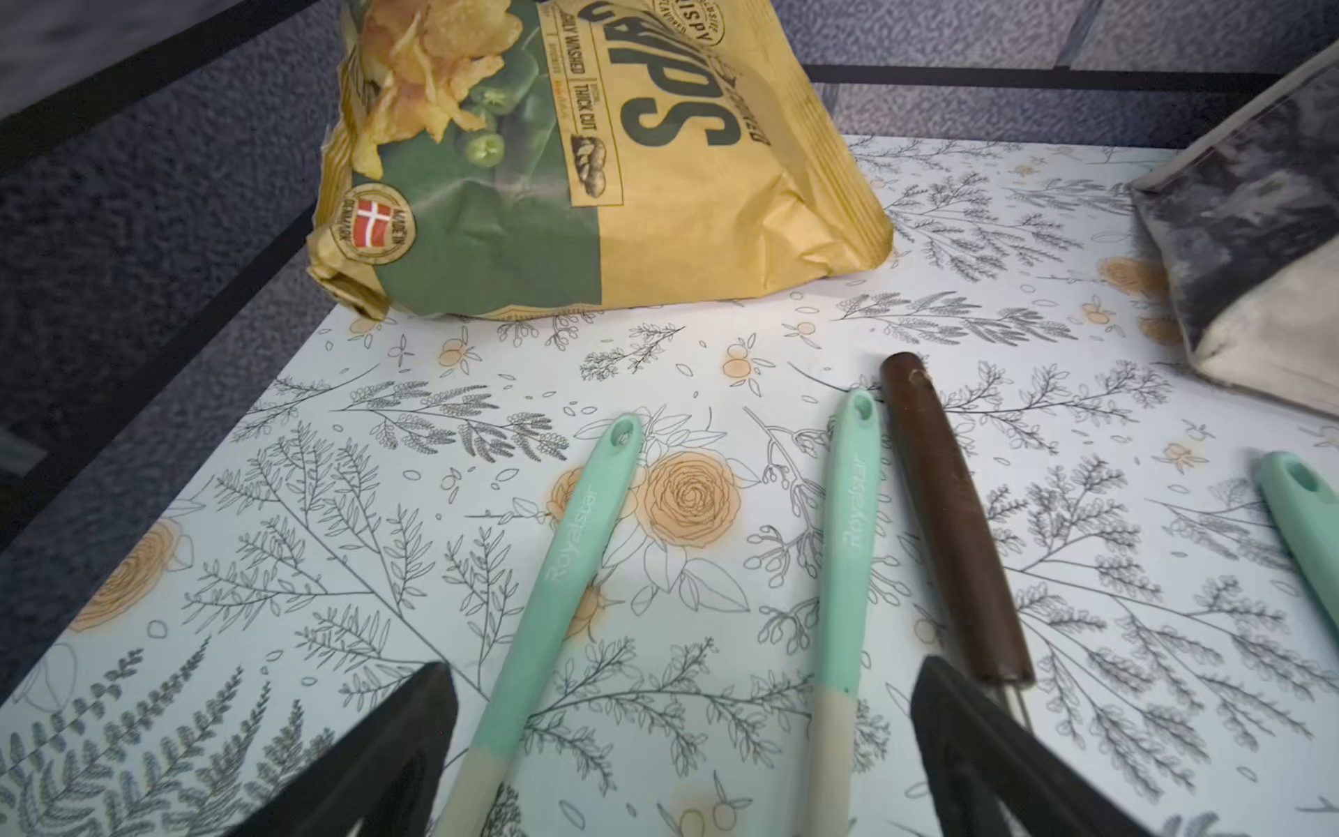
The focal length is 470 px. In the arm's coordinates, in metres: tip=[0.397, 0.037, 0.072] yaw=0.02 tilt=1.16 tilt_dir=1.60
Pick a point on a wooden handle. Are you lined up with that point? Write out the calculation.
Wooden handle: at (969, 570)
Going straight down, the gripper lands at: (684, 729)
Gap right in the image ≈ 0.089 m
Gap up in the image ≈ 0.035 m
Image right, in the arm's axes = (cos(yaw), sin(yaw)) = (cos(0.02), sin(0.02)) = (1.000, 0.020)
Image up, in the arm's axes = (-sin(yaw), cos(yaw)) = (-0.020, 1.000)
Move = gap right × image right + gap up × image up = 0.089 × (1.000, 0.020) + 0.035 × (-0.020, 1.000) = (0.088, 0.037) m
Goal = tip + move = (0.397, 0.037) + (0.088, 0.037) = (0.485, 0.074) m
Distance to move = √(0.088² + 0.037²) = 0.095 m
Lined up (within 0.02 m)? 0.095 ≥ 0.02, so no
